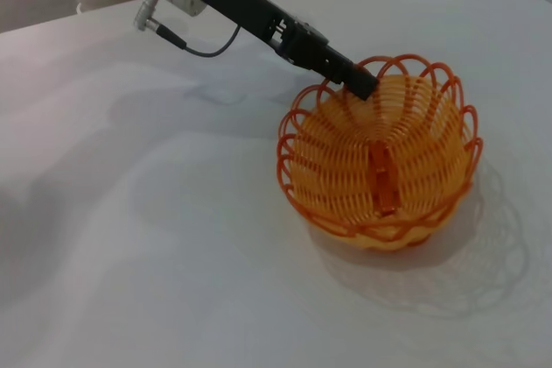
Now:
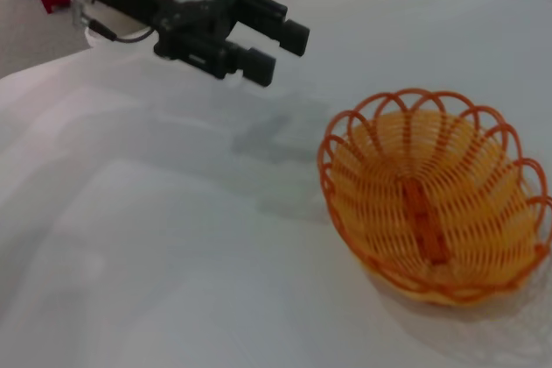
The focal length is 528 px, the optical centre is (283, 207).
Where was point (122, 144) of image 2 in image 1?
[106, 101]
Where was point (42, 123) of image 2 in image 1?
[28, 78]
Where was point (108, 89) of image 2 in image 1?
[96, 51]
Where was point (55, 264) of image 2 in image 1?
[35, 205]
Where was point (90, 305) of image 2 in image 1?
[66, 242]
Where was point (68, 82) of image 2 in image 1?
[56, 43]
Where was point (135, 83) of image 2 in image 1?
[122, 46]
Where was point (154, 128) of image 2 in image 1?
[138, 88]
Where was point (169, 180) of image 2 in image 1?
[149, 135]
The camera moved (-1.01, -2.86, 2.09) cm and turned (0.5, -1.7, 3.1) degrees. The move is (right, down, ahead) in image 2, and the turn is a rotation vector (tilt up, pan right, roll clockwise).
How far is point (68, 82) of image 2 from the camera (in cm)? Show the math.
In image 1: (56, 43)
Lens distortion: small
With the camera's turn undone = (56, 43) rotated by (-0.5, 1.7, -3.1) degrees = (67, 62)
Parallax in y = 62 - 82 = -20 px
Pixels from centre = 62 - 207 = -145 px
Depth = (focal length * move down - pixels from centre * move ahead) / parallax = (528 * (-2.86) - (-145) * 2.09) / (-20) = (-1510.08 - (-303.05)) / (-20) = -1207.03 / (-20) = 60.4 cm
